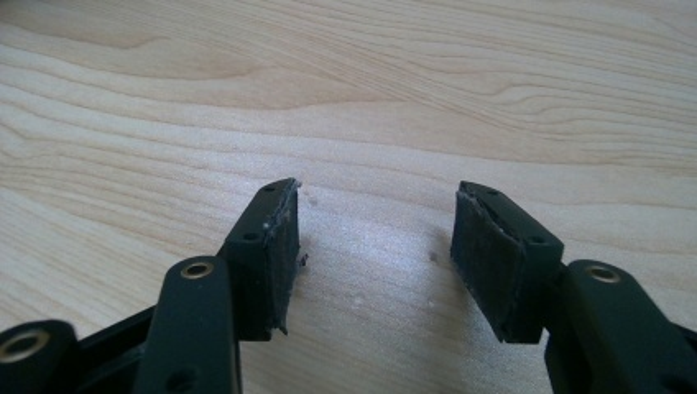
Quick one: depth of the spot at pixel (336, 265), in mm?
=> approx. 106 mm
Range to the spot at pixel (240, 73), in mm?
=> approx. 146 mm
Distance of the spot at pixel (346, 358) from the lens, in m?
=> approx. 0.093 m
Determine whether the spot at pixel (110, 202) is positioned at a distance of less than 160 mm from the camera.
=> yes
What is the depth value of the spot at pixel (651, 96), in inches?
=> approx. 5.6 in
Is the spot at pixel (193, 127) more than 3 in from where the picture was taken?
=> yes
